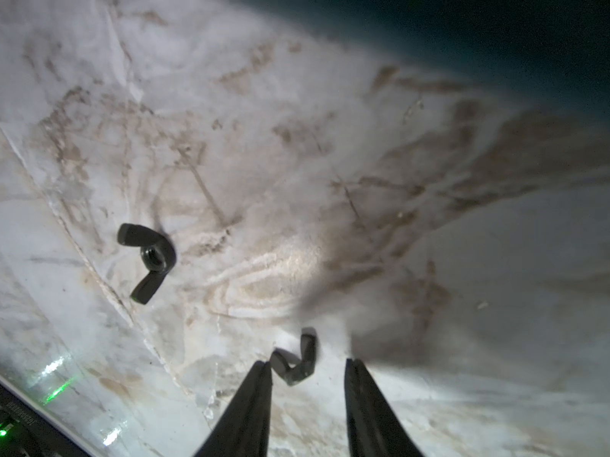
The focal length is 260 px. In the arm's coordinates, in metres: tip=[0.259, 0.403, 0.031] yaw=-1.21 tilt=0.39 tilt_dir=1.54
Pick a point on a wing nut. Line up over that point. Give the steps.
Wing nut: pixel (297, 366)
Where the gripper would land: (317, 357)
Error right in the picture ≈ -0.009 m
Error up in the picture ≈ -0.006 m
Picture right, in the arm's axes = (cos(yaw), sin(yaw)) = (cos(-1.21), sin(-1.21)) = (0.353, -0.936)
Picture up, in the arm's axes = (-sin(yaw), cos(yaw)) = (0.936, 0.353)
Move = error right × picture right + error up × picture up = -0.009 × (0.353, -0.936) + (-0.006) × (0.936, 0.353) = (-0.009, 0.006) m
Goal = tip + move = (0.259, 0.403) + (-0.009, 0.006) = (0.250, 0.409) m
Length of the move = √((-0.009)² + 0.006²) = 0.011 m
Lined up before moving (within 0.02 m)? 0.011 < 0.02, so yes
